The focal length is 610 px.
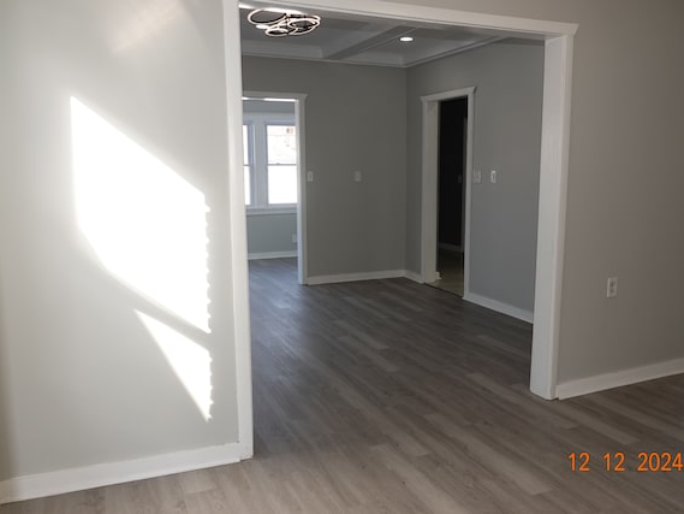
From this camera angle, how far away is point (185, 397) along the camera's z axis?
2.76 meters

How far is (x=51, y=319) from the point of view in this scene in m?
2.52

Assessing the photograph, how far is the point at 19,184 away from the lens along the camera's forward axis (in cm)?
242

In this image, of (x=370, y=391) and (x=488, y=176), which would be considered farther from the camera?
(x=488, y=176)

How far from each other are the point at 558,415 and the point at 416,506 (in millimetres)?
1259

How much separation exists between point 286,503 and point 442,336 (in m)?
2.57

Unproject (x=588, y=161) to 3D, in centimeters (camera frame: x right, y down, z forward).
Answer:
(143, -55, 349)

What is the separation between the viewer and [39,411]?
255cm

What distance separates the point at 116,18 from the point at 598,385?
3.29 m

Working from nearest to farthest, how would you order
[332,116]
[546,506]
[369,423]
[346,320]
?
[546,506] → [369,423] → [346,320] → [332,116]

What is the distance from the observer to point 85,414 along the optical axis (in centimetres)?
262

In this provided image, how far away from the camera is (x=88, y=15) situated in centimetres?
243

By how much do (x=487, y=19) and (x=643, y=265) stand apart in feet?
6.07

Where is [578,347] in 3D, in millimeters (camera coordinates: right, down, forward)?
(1423, 542, 3619)

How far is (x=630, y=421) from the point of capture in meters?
3.25

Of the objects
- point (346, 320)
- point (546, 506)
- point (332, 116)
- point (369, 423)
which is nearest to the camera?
point (546, 506)

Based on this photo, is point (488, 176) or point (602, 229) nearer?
point (602, 229)

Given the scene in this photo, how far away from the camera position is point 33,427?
2.55 meters

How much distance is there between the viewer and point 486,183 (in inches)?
227

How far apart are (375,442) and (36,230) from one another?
183cm

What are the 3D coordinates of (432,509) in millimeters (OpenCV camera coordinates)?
(365, 1020, 2441)

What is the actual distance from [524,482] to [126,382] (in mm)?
1800

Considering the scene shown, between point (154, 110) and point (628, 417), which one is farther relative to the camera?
point (628, 417)
